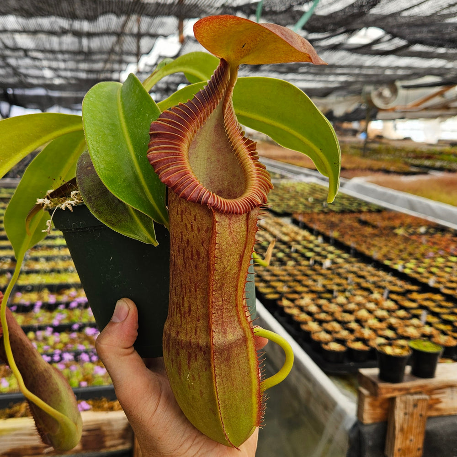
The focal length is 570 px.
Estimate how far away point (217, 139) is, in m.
0.37
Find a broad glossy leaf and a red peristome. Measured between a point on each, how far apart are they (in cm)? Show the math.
Broad glossy leaf: at (282, 120), depth ≈ 41.3 cm
Red peristome: at (182, 139), depth ≈ 35.1 cm
Gap in the image plane ≈ 7.1 cm
Depth gap = 41.3 - 35.1 = 6.2 cm
Total distance = sqrt(gap in the image plane^2 + depth gap^2) = sqrt(7.1^2 + 6.2^2) = 9.4 cm
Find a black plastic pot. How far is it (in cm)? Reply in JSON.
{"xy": [119, 272], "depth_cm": 40.4}
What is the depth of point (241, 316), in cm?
36.4
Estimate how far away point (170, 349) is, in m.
0.36
